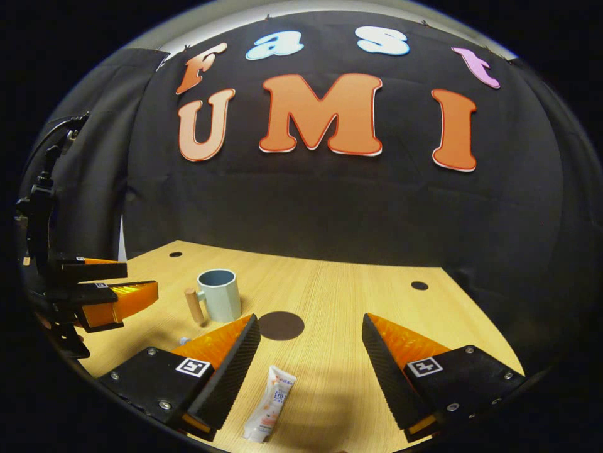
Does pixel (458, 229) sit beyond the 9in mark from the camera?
yes

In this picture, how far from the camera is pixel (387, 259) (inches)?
It's roughly 23.4in from the lens.

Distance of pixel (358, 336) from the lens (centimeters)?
Somewhere near 30.7cm.

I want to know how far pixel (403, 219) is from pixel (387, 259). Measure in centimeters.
~16.0cm

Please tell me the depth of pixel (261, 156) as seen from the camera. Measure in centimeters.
The camera is 57.5cm from pixel (261, 156).

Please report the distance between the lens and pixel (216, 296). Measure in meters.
Its depth is about 0.317m.

